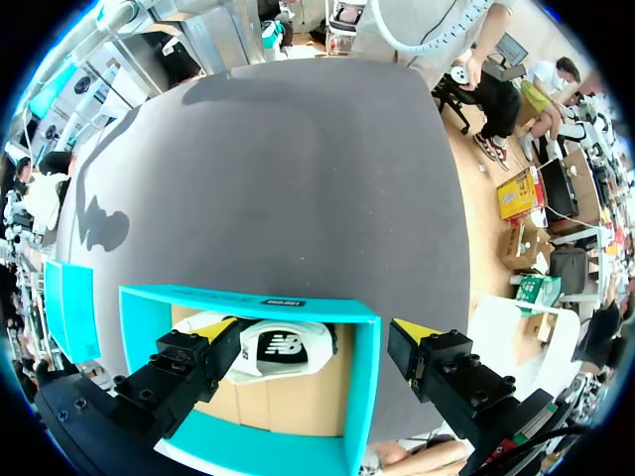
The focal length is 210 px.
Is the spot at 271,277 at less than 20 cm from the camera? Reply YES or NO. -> NO.
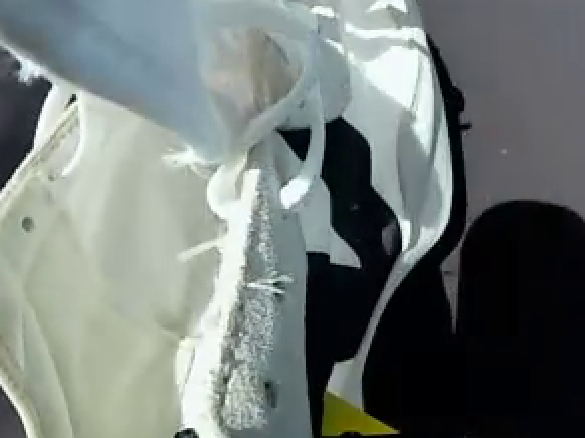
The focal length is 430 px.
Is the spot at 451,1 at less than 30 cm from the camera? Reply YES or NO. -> YES.
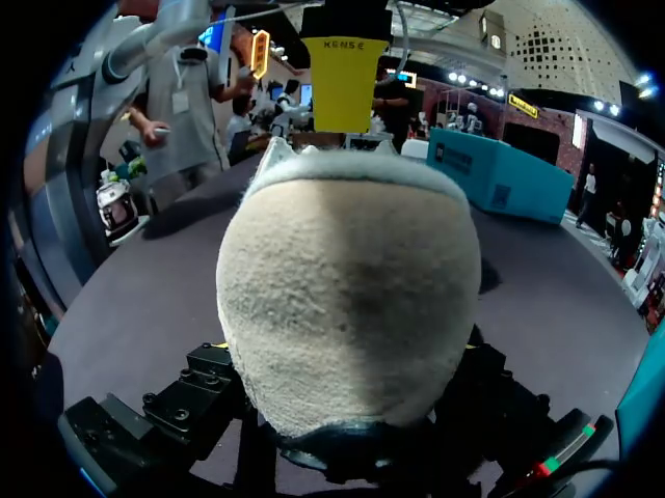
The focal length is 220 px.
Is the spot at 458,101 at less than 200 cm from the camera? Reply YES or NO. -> NO.
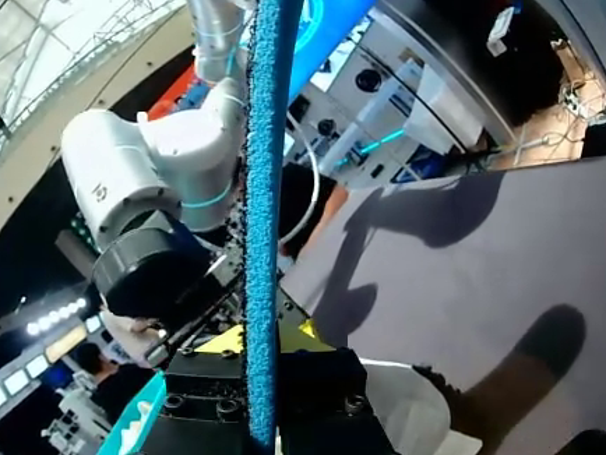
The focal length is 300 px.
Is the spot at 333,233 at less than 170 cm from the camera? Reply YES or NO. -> YES.
